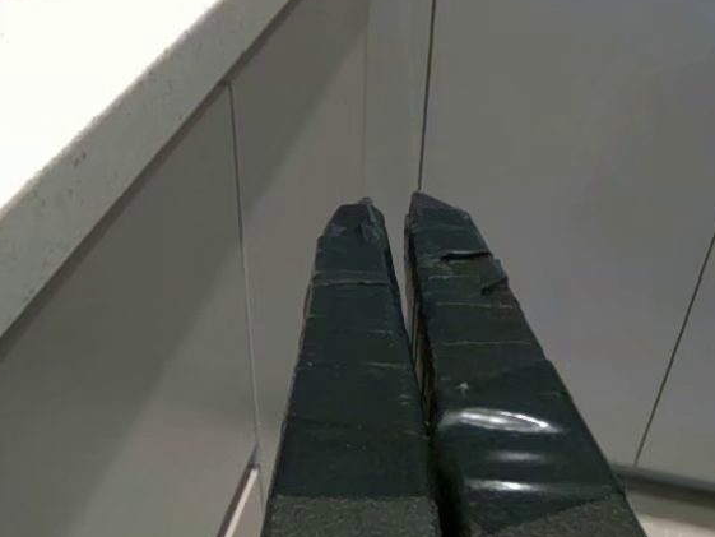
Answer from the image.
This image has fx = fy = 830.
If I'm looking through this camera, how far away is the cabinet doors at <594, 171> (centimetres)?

Depth: 86.3cm.

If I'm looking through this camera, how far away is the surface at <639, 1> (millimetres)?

The surface at <639, 1> sits about 753mm away.

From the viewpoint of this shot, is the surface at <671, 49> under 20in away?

No

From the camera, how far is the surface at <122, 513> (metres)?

0.410m from the camera.

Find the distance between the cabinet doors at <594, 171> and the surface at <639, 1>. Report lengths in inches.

7.0in or so.

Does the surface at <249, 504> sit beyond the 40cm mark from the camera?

Yes

